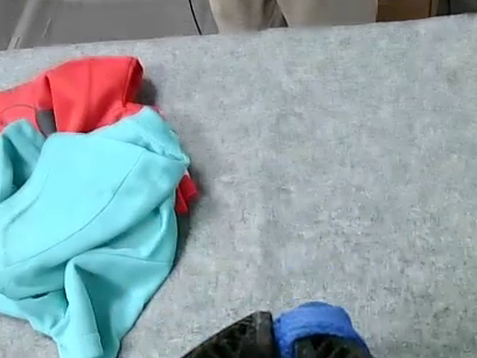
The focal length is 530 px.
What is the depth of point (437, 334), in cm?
36.7
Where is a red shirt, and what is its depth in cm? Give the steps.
Pixel: (86, 85)
Edge pixels: (52, 68), (59, 131)
Size in the image = √((59 - 52)² + (131 - 68)²) = 63 px
Physical size ≈ 5.4 cm
Distance = focal length × physical size / size in the image = 530 × 5.4 / 63 = 45.4 cm
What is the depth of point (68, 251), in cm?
38.7
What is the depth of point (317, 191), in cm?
43.1
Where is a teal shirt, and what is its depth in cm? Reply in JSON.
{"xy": [79, 220], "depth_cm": 39.3}
